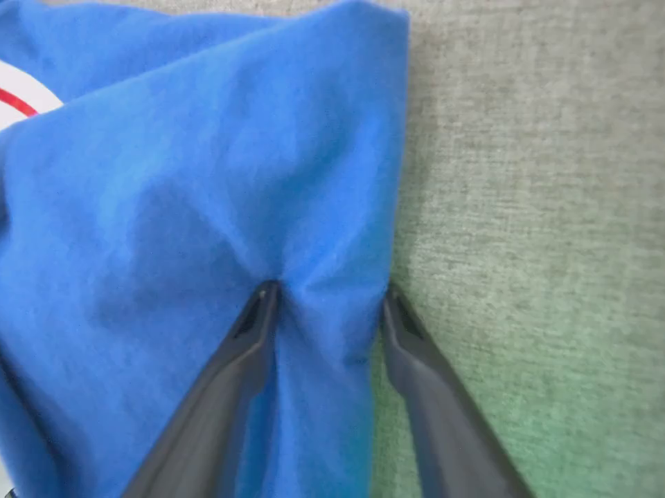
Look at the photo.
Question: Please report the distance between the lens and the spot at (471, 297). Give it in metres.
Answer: About 0.083 metres

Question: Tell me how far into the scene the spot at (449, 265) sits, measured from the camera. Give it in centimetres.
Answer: About 8.4 centimetres

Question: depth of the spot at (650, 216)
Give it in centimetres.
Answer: About 7.1 centimetres

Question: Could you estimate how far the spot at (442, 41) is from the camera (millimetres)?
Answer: About 82 millimetres

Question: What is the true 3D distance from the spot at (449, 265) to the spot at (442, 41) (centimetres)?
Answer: About 5.5 centimetres

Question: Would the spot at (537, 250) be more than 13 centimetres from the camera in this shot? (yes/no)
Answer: No

